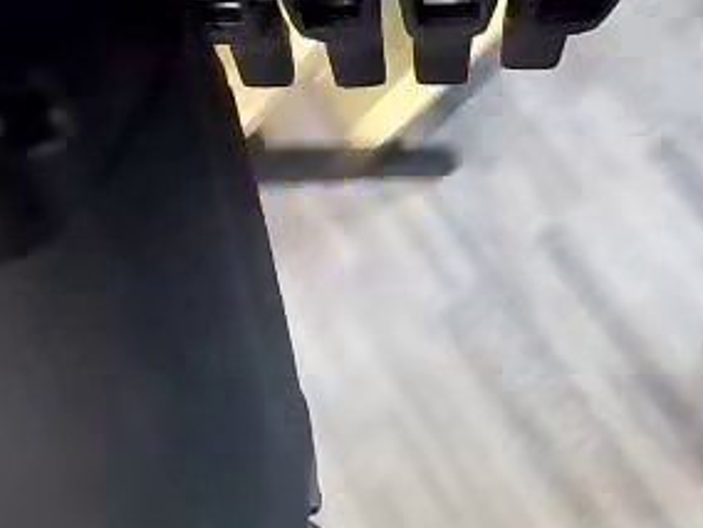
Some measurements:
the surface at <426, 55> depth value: 0.115 m.
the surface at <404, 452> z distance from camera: 0.760 m.
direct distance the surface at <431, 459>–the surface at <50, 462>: 0.707 m.
